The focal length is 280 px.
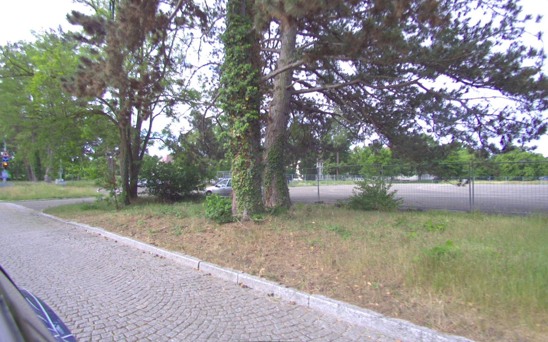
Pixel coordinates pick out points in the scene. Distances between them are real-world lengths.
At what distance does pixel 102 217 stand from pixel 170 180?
4355 mm

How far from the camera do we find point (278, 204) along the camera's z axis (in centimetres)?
922

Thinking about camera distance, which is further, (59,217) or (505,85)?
(59,217)

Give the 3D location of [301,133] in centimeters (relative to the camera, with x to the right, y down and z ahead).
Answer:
(159, -179, 1445)

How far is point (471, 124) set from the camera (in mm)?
8304

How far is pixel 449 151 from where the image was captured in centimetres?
951

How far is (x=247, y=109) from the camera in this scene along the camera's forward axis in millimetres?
7204

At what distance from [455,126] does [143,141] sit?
14.5 m

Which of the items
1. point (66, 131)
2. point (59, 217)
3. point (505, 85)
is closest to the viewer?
point (505, 85)

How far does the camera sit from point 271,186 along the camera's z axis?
926 cm

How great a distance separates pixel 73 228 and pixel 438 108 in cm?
1232

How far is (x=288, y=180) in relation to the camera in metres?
9.76

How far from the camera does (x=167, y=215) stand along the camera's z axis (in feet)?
31.3

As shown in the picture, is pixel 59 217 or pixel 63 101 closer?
pixel 59 217

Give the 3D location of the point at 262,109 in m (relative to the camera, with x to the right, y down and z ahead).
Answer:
(-0.20, -1.55, 7.46)

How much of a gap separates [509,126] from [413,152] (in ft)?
9.15

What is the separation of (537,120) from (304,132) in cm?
861

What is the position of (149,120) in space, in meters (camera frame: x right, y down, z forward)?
(-4.67, -1.87, 11.04)

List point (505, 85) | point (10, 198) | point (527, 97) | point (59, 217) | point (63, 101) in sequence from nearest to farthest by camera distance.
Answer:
point (527, 97) → point (505, 85) → point (59, 217) → point (63, 101) → point (10, 198)

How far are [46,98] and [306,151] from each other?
11762 millimetres

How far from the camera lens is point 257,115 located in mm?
7286

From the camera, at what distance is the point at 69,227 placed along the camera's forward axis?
959 centimetres

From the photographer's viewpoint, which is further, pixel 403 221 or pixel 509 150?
pixel 509 150
